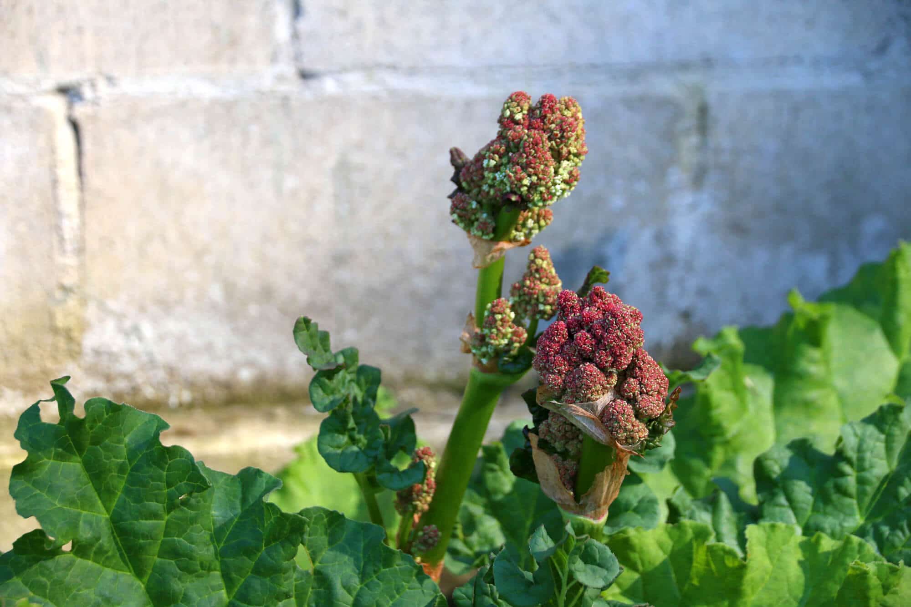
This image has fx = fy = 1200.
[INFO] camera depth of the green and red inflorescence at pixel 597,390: 25.8 in
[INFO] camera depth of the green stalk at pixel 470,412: 30.7 in
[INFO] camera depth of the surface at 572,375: 25.9 in
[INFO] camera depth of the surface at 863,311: 43.5 in
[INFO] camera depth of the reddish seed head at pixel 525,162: 26.6 in
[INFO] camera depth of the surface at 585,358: 26.0 in
